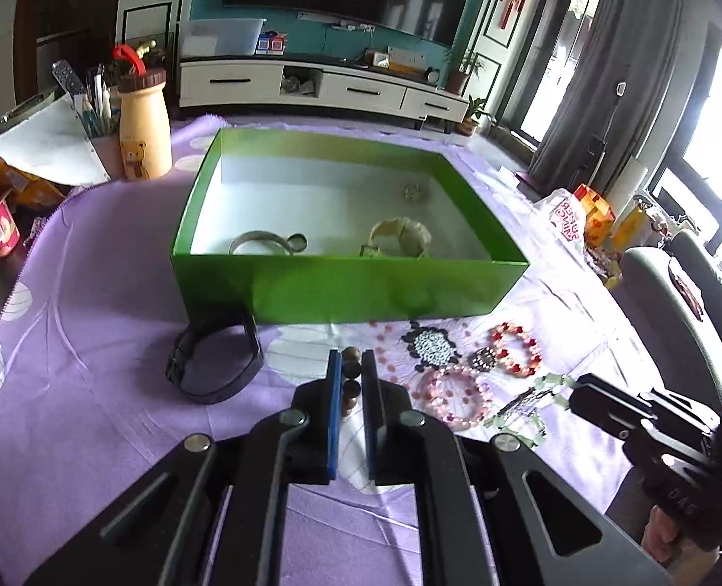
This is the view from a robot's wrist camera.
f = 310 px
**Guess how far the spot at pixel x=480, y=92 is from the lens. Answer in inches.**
It's roughly 85.1 inches from the lens.

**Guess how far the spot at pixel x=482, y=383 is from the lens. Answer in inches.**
It's roughly 9.2 inches from the lens.

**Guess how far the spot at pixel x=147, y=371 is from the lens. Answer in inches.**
It's roughly 6.7 inches from the lens.

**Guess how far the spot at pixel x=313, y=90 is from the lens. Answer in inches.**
It's roughly 62.9 inches from the lens.

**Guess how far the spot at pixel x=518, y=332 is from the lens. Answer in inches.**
It's roughly 11.3 inches from the lens.

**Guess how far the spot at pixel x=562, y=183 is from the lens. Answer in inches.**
It's roughly 73.5 inches from the lens.

